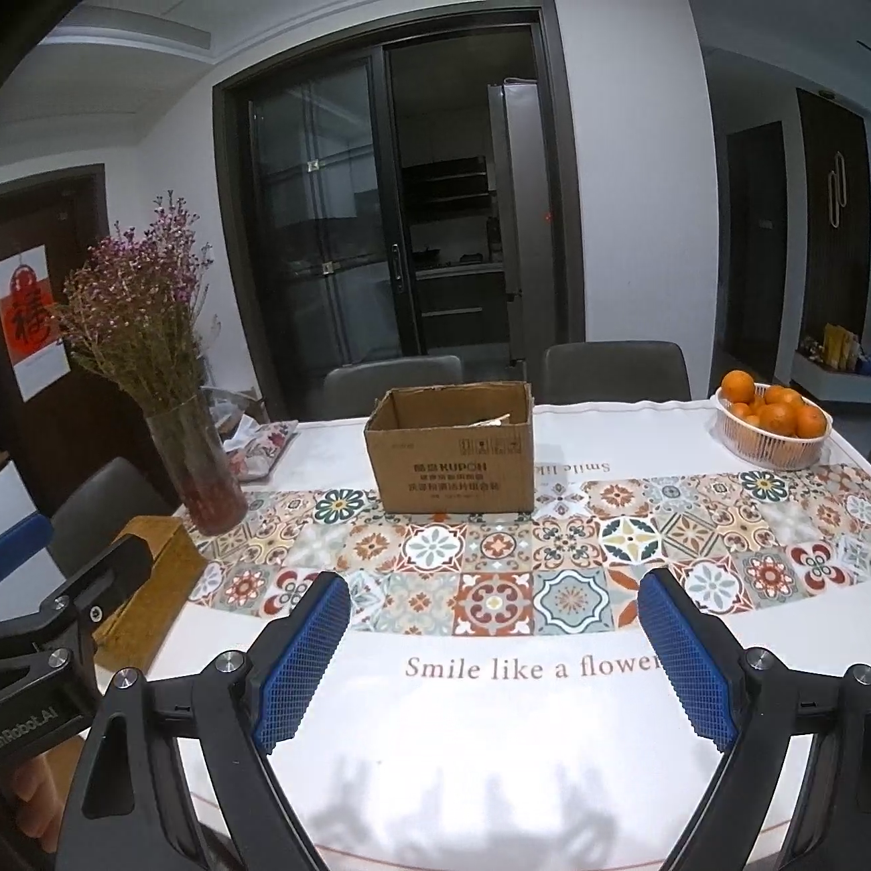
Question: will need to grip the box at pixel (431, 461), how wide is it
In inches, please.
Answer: 9.3 in

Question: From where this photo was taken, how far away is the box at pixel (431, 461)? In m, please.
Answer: 0.579 m

